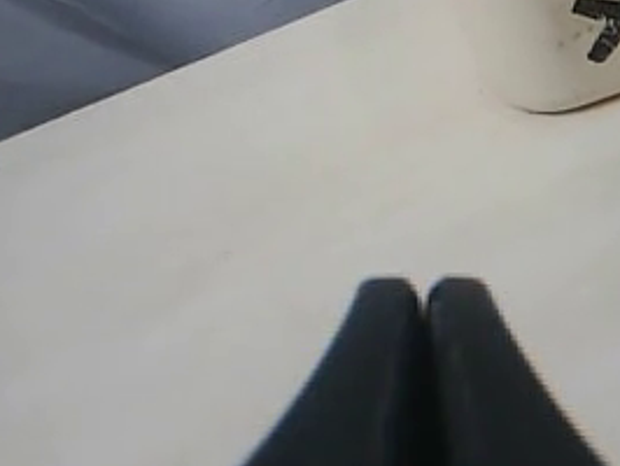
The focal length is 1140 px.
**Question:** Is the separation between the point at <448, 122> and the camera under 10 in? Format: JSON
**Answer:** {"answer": false}

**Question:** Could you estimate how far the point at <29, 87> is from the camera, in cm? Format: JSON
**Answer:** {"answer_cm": 108.9}

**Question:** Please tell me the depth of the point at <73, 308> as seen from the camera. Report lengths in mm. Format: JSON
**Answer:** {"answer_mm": 653}

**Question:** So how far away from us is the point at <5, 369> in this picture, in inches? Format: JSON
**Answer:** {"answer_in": 25.0}

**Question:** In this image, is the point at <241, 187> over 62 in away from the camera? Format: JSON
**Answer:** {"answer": false}

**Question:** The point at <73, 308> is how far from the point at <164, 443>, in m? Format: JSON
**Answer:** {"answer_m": 0.126}

